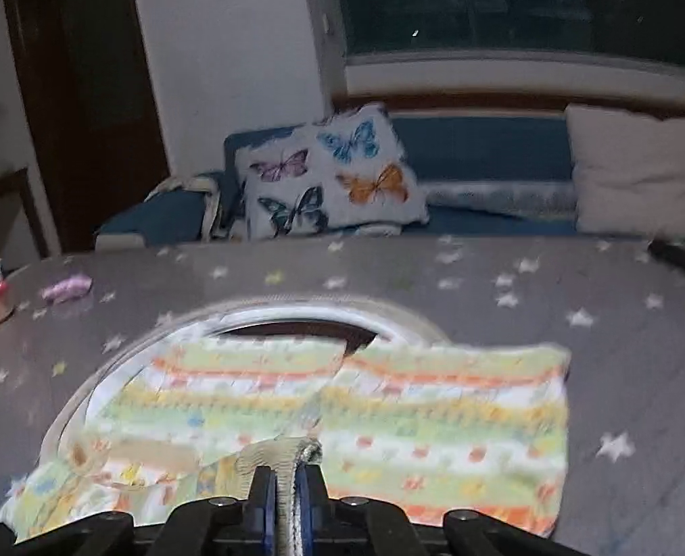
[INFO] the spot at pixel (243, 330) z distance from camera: 46 cm
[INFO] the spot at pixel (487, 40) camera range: 239 cm
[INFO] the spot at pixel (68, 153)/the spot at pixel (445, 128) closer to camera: The spot at pixel (445, 128)
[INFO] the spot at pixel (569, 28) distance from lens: 225 cm
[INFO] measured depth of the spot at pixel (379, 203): 168 cm
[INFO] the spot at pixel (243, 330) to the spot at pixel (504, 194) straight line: 157 cm
